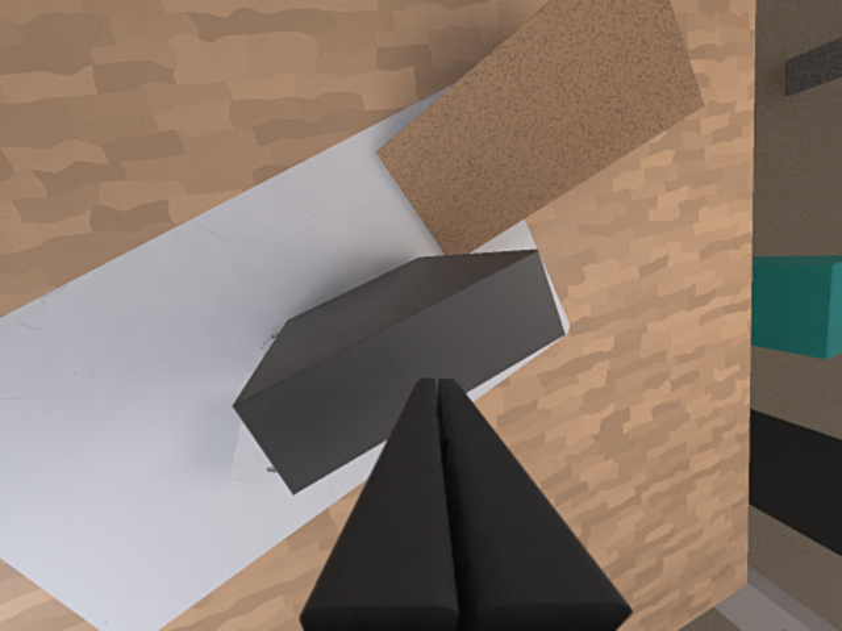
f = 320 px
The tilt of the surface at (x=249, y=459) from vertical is 90 deg.
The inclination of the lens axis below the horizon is 71 deg.
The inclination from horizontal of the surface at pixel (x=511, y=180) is 30 deg.
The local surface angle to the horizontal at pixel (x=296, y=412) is 0 deg.
